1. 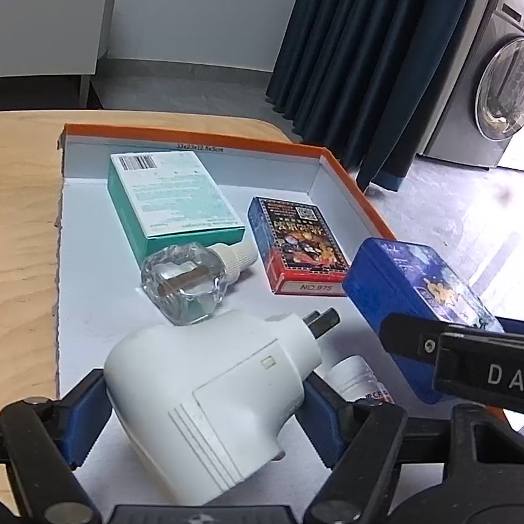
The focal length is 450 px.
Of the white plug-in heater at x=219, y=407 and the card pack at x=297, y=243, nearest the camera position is the white plug-in heater.
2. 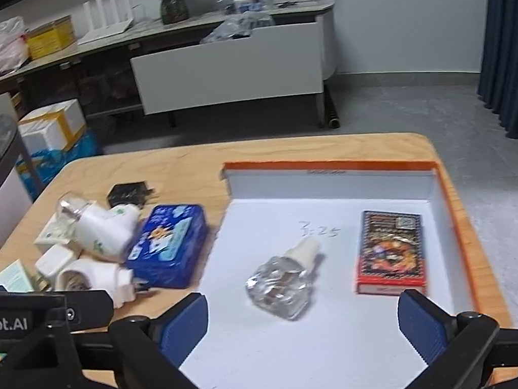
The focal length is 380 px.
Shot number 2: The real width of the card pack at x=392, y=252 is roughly 5.5 cm.
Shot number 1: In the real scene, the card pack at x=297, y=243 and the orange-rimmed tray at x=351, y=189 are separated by 7.8 cm, point to point.
